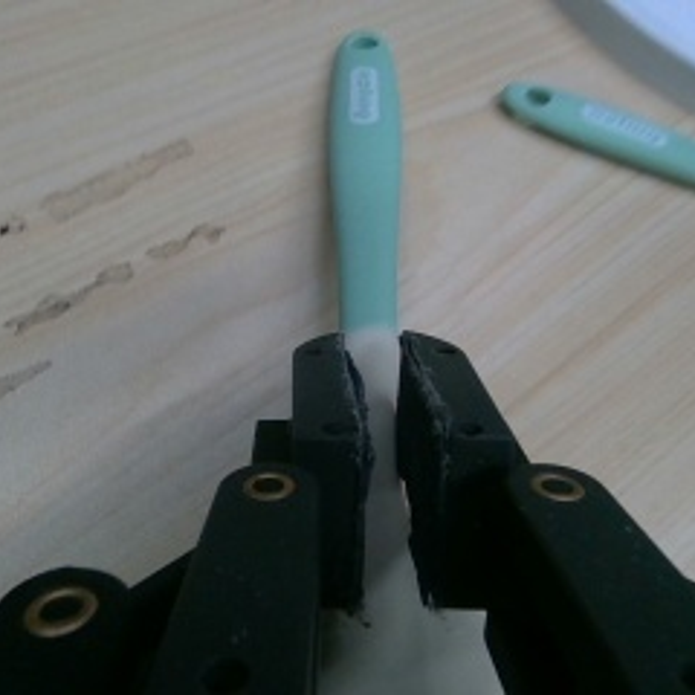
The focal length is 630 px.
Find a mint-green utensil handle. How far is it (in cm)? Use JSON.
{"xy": [363, 120], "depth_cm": 15.5}
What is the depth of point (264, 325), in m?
0.141
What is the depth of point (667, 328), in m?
0.153
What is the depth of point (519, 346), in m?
0.146
